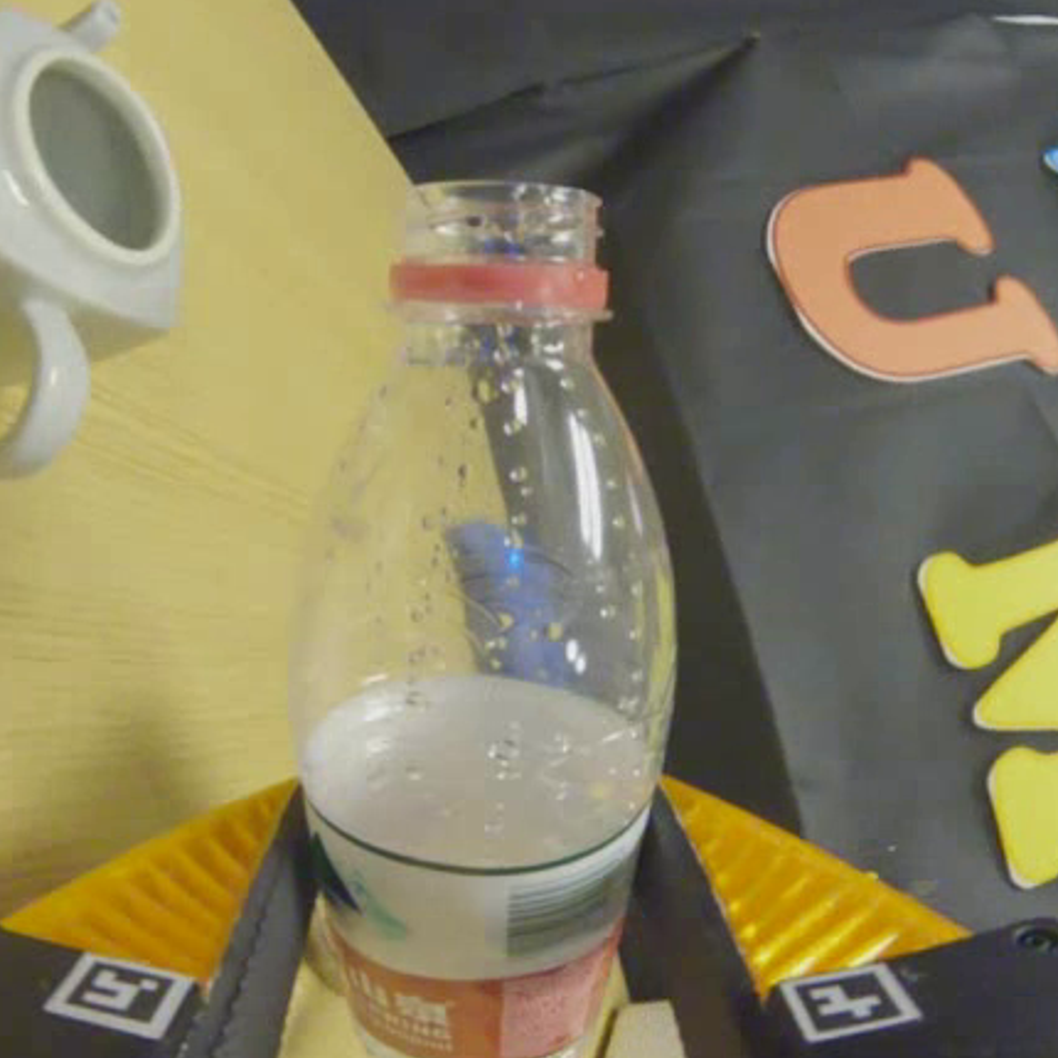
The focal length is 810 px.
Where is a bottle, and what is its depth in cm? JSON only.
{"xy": [478, 655], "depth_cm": 10.1}
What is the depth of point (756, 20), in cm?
73.9
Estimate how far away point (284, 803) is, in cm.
12.8
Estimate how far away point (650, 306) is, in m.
0.760
